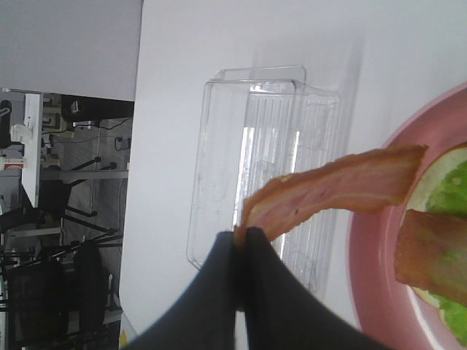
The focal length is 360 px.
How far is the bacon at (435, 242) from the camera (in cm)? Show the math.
True span ≈ 4.1 cm
Edges: (429, 291), (440, 213)
Span in pixels = √((440 − 429)² + (291 − 213)²) = 79 px
Depth = focal length × true span ÷ span in pixels = 360 × 4.1 ÷ 79 = 18.7 cm
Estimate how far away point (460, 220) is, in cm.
18.3
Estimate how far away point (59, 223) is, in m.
3.70
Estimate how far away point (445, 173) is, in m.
0.20
